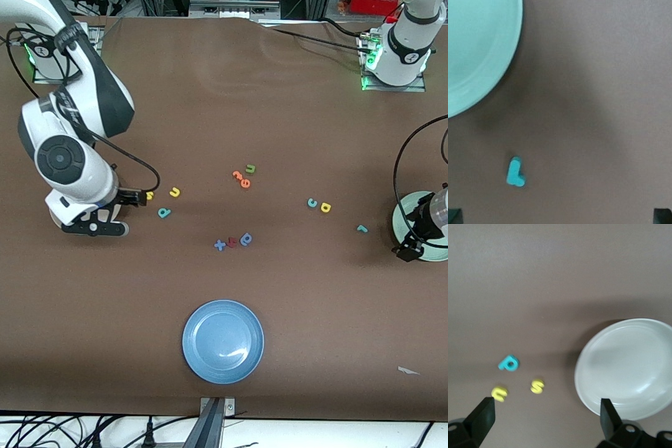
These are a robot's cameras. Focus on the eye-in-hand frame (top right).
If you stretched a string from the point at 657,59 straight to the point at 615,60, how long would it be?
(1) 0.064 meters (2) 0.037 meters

(2)

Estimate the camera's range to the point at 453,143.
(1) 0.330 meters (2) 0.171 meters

(1)

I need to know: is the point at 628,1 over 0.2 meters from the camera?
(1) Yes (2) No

(1)

